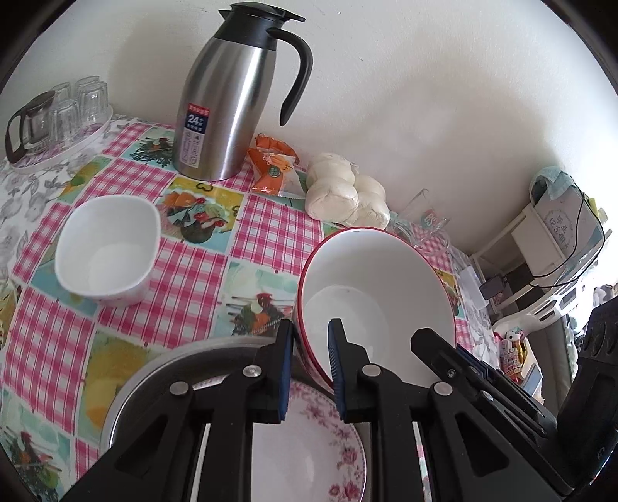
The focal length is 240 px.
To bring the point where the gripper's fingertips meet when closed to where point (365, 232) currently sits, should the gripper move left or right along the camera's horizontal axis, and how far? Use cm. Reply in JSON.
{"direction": "right", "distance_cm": 3.7}

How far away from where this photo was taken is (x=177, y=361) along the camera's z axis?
136 mm

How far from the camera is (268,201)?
352mm

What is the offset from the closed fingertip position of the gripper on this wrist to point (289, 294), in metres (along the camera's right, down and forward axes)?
(-0.022, 0.000, 0.150)

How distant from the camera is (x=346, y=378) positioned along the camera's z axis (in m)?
0.077

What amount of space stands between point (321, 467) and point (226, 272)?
0.228m

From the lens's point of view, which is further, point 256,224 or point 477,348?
point 477,348

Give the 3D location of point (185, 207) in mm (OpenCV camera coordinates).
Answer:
(-162, -76, 278)

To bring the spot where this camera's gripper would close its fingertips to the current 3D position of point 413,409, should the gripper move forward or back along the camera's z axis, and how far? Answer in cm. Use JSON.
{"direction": "back", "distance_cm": 6.8}

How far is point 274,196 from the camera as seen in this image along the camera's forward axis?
0.366 meters

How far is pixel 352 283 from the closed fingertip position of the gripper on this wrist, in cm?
6.2

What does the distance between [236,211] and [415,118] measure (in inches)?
15.50

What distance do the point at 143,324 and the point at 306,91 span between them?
44.2 centimetres

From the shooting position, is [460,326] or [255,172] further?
[460,326]

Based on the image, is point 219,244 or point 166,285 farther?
point 219,244

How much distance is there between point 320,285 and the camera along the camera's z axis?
0.169 m

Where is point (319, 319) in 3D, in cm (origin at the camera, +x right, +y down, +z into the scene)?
(0.8, 3.9, 16.8)

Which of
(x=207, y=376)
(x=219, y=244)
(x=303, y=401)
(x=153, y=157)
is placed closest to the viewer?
(x=207, y=376)

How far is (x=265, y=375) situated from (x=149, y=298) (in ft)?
0.636

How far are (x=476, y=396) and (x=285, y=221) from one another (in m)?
0.315

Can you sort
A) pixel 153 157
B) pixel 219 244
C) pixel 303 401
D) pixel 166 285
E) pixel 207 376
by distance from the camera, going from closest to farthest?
pixel 207 376, pixel 303 401, pixel 166 285, pixel 219 244, pixel 153 157

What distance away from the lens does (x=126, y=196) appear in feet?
0.586

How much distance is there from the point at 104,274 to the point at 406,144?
562 millimetres

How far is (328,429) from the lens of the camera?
0.170m

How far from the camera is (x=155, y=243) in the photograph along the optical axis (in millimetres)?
173

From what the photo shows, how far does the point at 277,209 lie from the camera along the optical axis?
1.150ft

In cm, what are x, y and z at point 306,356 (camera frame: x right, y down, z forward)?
(-0.1, 4.1, 10.3)
